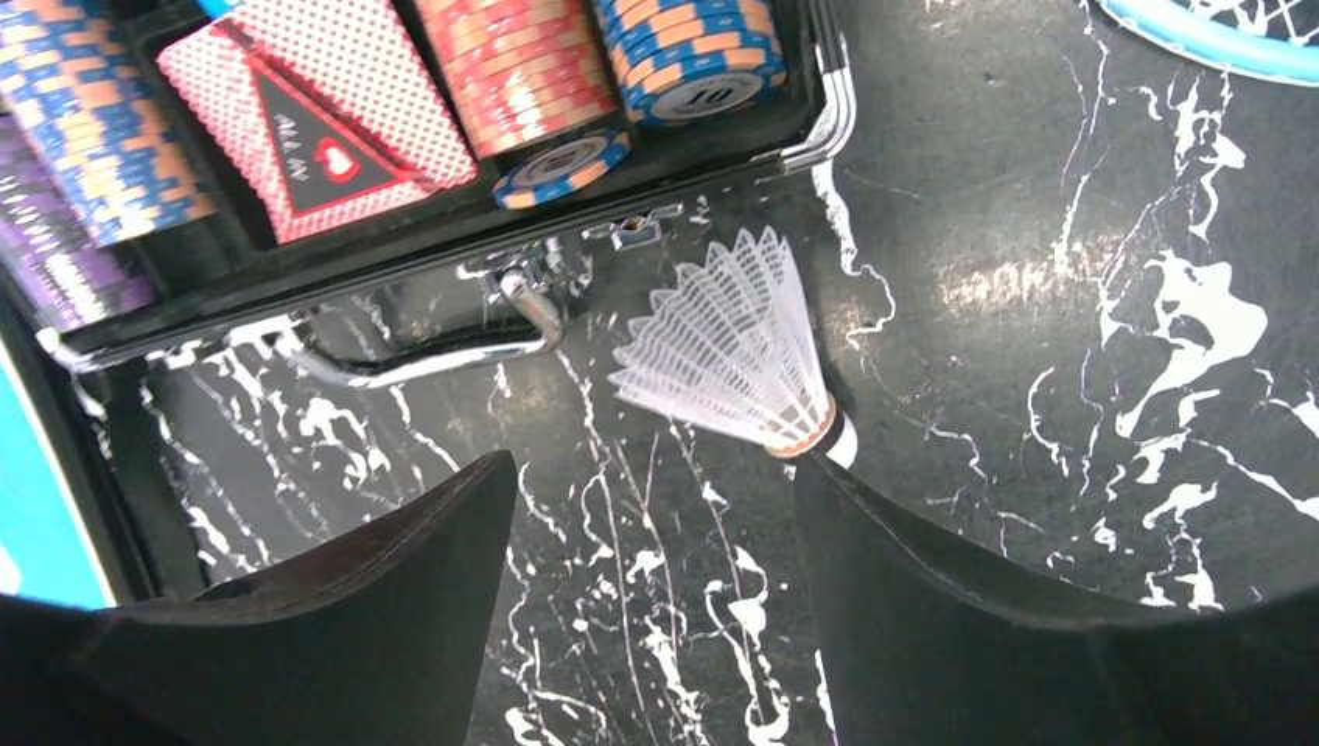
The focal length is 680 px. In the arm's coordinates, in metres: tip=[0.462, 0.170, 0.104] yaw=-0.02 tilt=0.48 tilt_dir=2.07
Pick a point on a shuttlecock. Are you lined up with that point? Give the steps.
Shuttlecock: pixel (731, 350)
Where the gripper would land: (719, 333)
Error right in the picture ~ 0.004 m
Error up in the picture ~ -0.005 m
Picture right, in the arm's axes = (cos(yaw), sin(yaw)) = (cos(-0.02), sin(-0.02)) = (1.000, -0.020)
Picture up, in the arm's axes = (-sin(yaw), cos(yaw)) = (0.020, 1.000)
Move = error right * picture right + error up * picture up = 0.004 * (1.000, -0.020) + (-0.005) * (0.020, 1.000) = (0.004, -0.005) m
Goal = tip + move = (0.462, 0.170) + (0.004, -0.005) = (0.466, 0.165) m
Length of the move = sqrt(0.004**2 + (-0.005)**2) = 0.006 m
Lined up (within 0.02 m)? 0.006 < 0.02, so yes
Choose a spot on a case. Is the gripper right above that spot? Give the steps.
Case: pixel (234, 264)
Where the gripper would land: (719, 333)
Error right in the picture ~ -0.160 m
Error up in the picture ~ 0.020 m
Picture right, in the arm's axes = (cos(yaw), sin(yaw)) = (cos(-0.02), sin(-0.02)) = (1.000, -0.020)
Picture up, in the arm's axes = (-sin(yaw), cos(yaw)) = (0.020, 1.000)
Move = error right * picture right + error up * picture up = -0.160 * (1.000, -0.020) + 0.020 * (0.020, 1.000) = (-0.160, 0.023) m
Goal = tip + move = (0.462, 0.170) + (-0.160, 0.023) = (0.302, 0.193) m
Length of the move = sqrt((-0.160)**2 + 0.023**2) = 0.162 m
Lined up (within 0.02 m)? 0.162 >= 0.02, so no
